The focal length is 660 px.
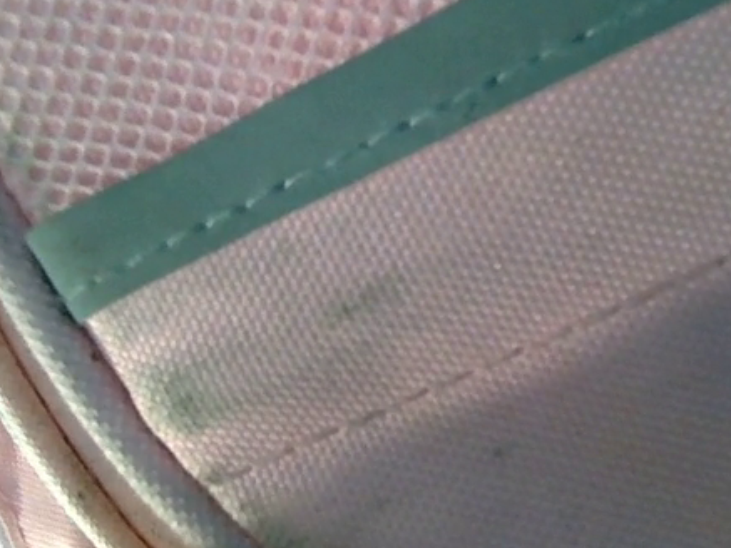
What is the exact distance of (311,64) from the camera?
2.46 inches

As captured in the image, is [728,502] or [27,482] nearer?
[728,502]

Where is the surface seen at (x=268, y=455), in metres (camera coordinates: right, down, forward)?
(-0.010, 0.018, 0.064)

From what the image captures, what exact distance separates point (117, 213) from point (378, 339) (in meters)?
0.03

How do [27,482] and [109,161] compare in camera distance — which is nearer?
[109,161]

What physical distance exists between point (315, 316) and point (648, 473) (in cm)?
3.4

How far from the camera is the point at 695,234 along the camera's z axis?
0.184 feet

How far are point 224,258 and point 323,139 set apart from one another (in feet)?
0.05

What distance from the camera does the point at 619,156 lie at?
5.7 centimetres

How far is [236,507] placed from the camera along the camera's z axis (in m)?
0.07

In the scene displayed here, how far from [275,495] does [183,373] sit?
15mm

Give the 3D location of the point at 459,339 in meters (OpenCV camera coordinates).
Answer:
(0.009, 0.006, 0.059)

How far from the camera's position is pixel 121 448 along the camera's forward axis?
0.07 meters

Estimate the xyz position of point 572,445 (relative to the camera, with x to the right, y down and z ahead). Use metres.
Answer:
(0.019, 0.016, 0.058)

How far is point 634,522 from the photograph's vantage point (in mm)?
57

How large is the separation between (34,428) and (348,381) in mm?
48

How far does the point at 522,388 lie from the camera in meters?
0.06

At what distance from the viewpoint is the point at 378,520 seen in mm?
63

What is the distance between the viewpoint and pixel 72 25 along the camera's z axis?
0.07m

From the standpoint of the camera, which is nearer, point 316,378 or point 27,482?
point 316,378
